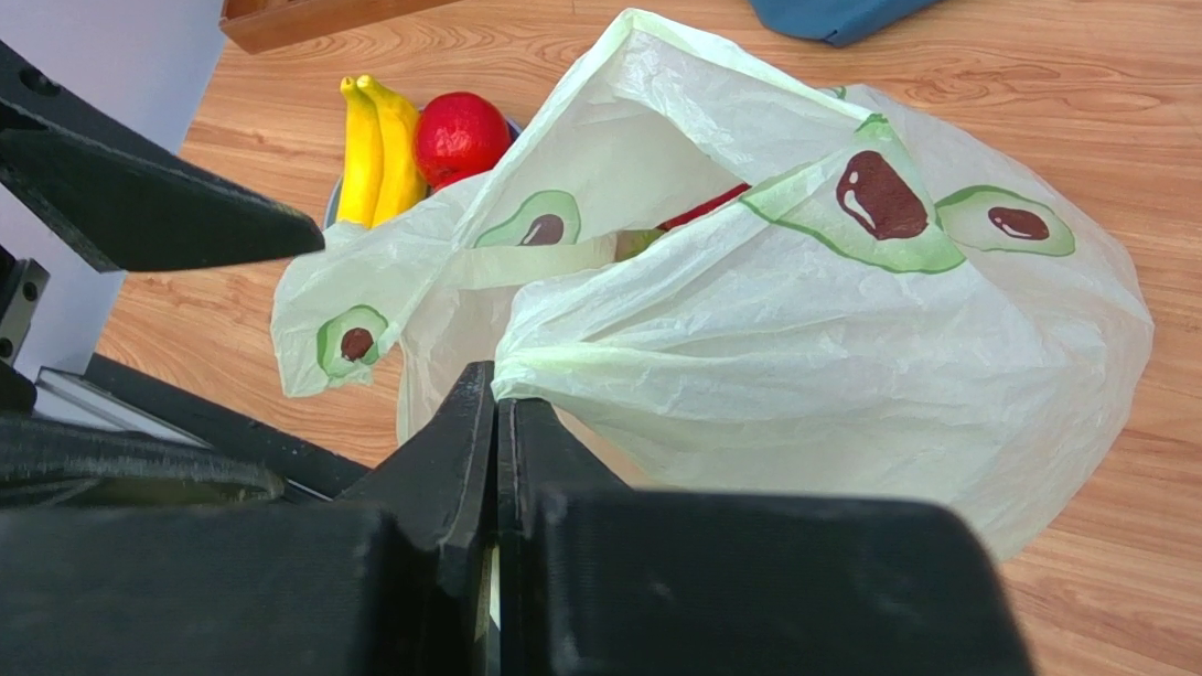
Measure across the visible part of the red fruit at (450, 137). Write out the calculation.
Actual span ≈ 7.3 cm
Endpoints: (414, 151), (504, 119)
Span in pixels = sqrt((504 - 414)^2 + (151 - 119)^2) = 96 px
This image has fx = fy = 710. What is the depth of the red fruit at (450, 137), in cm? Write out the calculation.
Depth = focal length * actual span / span in pixels = 710 * 7.3 / 96 = 54.0 cm
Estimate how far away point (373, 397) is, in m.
0.575
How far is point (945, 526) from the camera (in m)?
0.034
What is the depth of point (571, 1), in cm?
60.7
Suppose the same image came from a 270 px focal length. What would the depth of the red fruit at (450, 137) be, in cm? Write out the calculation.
Depth = focal length * actual span / span in pixels = 270 * 7.3 / 96 = 20.5 cm
